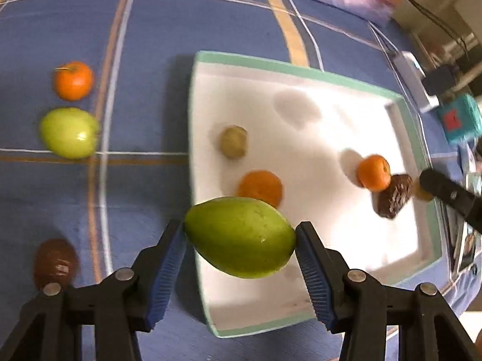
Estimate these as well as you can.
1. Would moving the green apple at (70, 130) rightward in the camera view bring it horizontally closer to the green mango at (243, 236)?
yes
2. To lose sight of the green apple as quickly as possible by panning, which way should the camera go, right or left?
right
